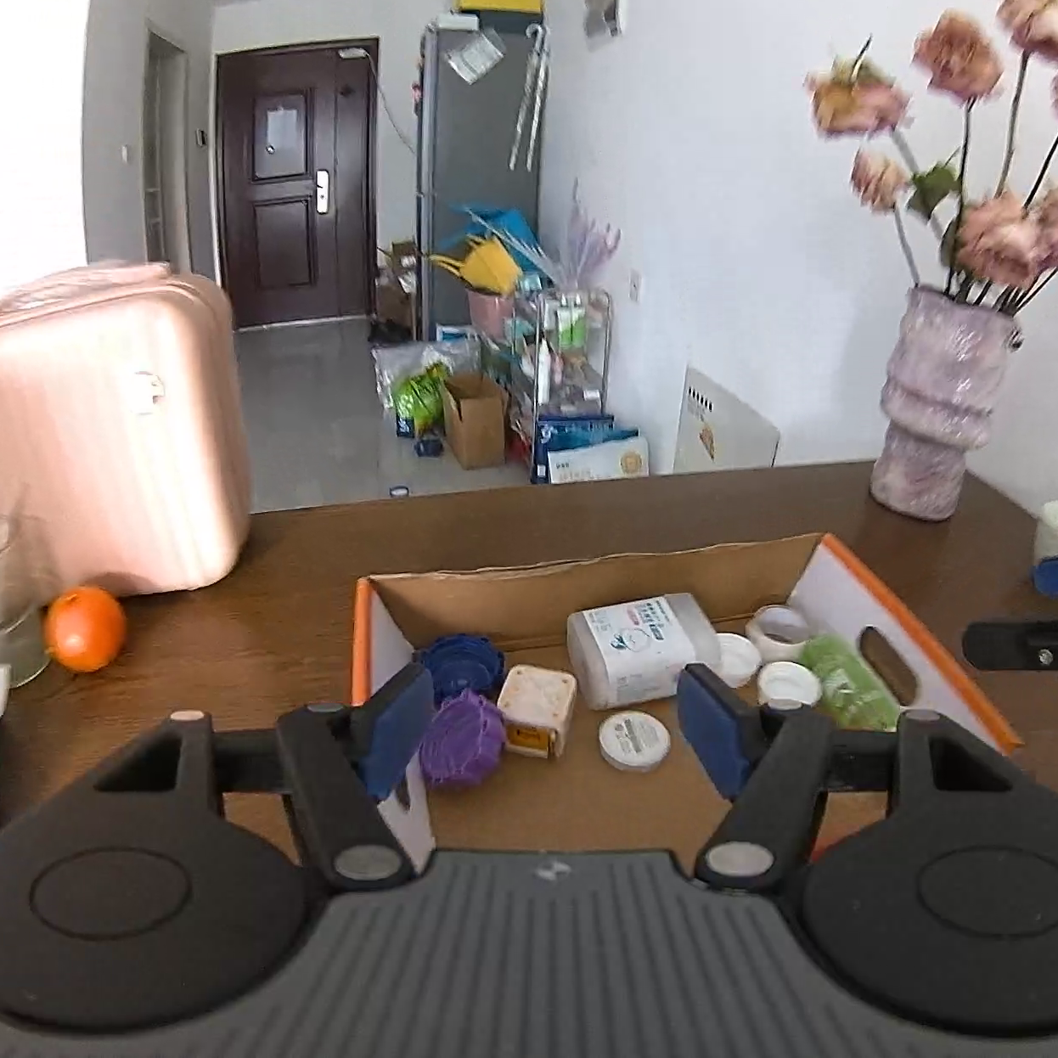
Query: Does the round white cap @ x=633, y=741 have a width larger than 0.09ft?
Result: Yes.
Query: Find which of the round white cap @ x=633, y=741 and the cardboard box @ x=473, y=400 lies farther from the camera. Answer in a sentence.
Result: Of the two, the round white cap @ x=633, y=741 and the cardboard box @ x=473, y=400, the farther is the cardboard box.
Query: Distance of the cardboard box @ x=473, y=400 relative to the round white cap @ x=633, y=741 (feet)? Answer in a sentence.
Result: The estimated distance from the cardboard box @ x=473, y=400 to the round white cap @ x=633, y=741 is 7ft.
